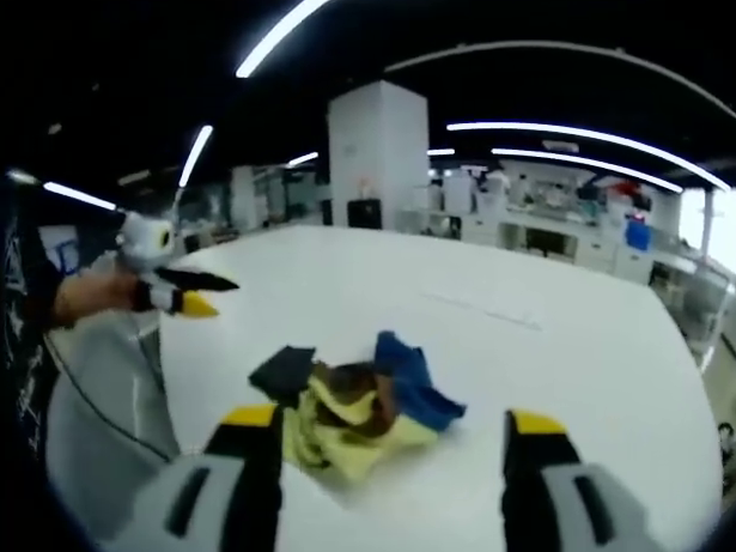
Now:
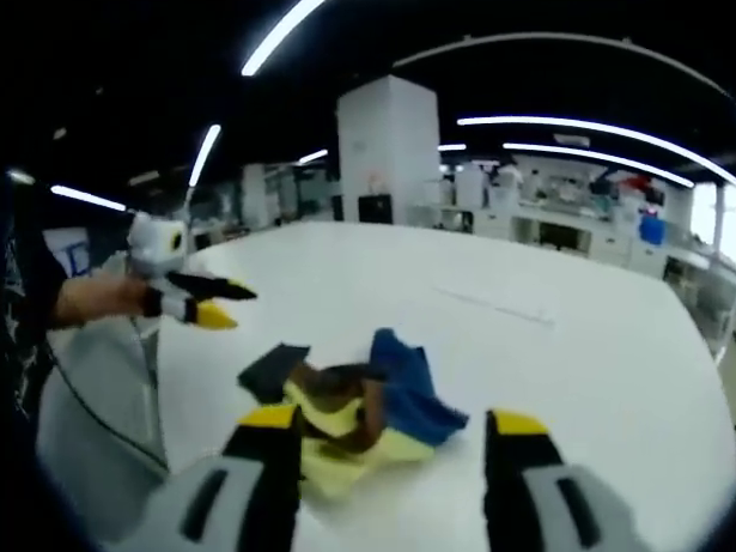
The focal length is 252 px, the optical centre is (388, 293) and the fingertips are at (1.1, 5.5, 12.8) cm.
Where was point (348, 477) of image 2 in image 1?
[365, 460]
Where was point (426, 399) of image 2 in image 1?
[429, 391]
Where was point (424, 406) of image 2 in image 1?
[428, 397]
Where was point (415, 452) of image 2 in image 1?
[423, 436]
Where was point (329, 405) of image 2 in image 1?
[347, 397]
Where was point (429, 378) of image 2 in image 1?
[427, 375]
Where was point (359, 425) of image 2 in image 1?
[375, 413]
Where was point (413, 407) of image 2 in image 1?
[419, 398]
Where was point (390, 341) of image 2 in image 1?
[392, 342]
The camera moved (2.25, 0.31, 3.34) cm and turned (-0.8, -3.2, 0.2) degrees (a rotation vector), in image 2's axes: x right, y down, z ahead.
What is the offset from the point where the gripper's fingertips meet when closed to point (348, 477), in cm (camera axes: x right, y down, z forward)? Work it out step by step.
Match in image 1: (365, 460)
Lens distortion: too large to triangulate
Estimated depth ≈ 15.1 cm
Right of the camera ≈ -3.0 cm
Down from the camera ≈ 13.9 cm
From the fingertips = (right, down, depth) - fingertips = (-3.0, 13.9, 15.1) - (1.1, 5.5, 12.8) = (-4.1, 8.4, 2.3) cm
Between the fingers? no
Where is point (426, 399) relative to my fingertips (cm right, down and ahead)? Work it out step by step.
Match in image 1: (429, 391)
Lens distortion: small
With the camera's turn undone = (429, 391) rotated by (0.8, 3.2, -0.2) degrees = (444, 388)
Shift in x = 444 - 426 = 18 px
Pixels from centre = 444 - 388 = 56 px
Depth = (focal length * move right - pixels from centre * move ahead) / shift = (252 * 2.25 - 56 * 3.34) / 18 = (567 - 187.04) / 18 = 379.96 / 18 = 21.1 cm
Right of the camera ≈ 3.5 cm
Down from the camera ≈ 9.6 cm
From the fingertips = (right, down, depth) - fingertips = (3.5, 9.6, 21.1) - (1.1, 5.5, 12.8) = (2.4, 4.1, 8.3) cm
Between the fingers? no
